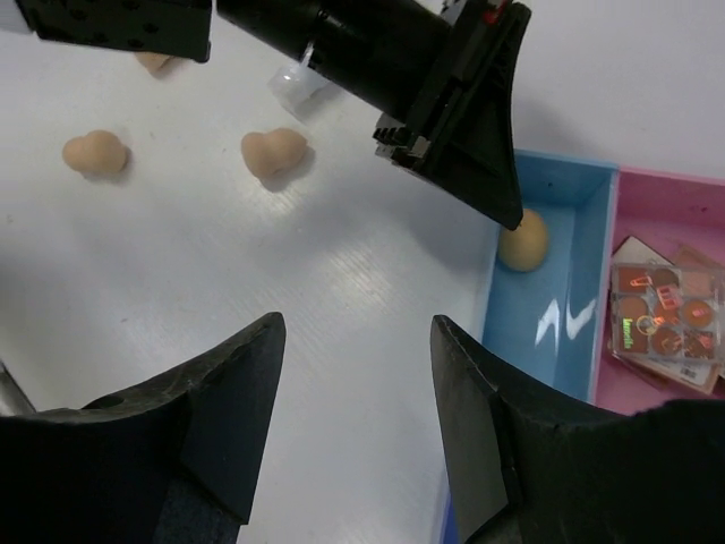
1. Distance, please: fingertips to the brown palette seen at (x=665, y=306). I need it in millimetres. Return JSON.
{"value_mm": 257}
